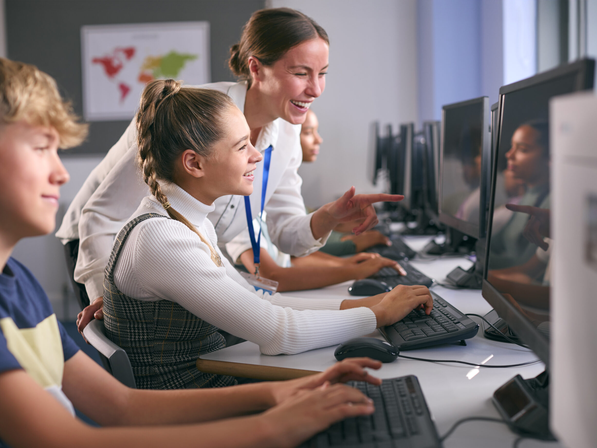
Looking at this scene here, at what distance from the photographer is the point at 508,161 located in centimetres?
99

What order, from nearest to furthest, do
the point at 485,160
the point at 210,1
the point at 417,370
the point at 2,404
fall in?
the point at 2,404
the point at 417,370
the point at 485,160
the point at 210,1

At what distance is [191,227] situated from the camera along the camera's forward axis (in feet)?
4.02

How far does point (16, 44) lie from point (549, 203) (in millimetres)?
4496

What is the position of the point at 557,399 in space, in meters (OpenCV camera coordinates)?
(0.28, 0.19, 0.57)

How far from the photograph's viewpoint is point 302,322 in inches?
43.8

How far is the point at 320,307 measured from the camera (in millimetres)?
1318

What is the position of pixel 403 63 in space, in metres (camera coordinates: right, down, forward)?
(0.85, -1.29, 4.26)

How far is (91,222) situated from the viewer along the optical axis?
1538mm

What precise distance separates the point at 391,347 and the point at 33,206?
69cm

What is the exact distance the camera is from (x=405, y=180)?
2.90 metres

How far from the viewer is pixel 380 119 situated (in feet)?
14.3

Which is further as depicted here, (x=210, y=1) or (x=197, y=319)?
(x=210, y=1)

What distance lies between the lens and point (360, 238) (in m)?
2.49

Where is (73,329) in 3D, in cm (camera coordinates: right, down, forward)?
(-164, 77, 390)

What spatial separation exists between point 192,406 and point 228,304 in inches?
8.8

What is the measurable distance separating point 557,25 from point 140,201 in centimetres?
224

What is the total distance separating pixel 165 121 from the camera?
1256 mm

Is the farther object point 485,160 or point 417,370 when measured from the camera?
point 485,160

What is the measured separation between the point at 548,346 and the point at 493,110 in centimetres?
97

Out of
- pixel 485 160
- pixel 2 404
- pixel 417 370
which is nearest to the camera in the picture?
pixel 2 404

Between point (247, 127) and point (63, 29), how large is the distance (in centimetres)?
352
